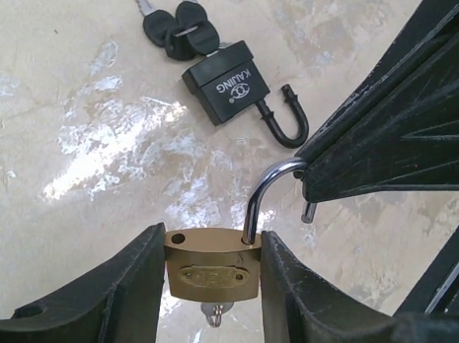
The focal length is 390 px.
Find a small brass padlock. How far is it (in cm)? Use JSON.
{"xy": [212, 265], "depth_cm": 14.4}
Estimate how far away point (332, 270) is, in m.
0.335
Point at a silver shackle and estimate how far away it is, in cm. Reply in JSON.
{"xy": [291, 165], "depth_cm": 13.9}
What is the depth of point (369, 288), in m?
0.348
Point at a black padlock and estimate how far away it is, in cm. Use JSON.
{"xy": [225, 81], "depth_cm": 29.1}
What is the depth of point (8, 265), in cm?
24.3
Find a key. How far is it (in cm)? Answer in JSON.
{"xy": [160, 21], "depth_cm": 29.8}
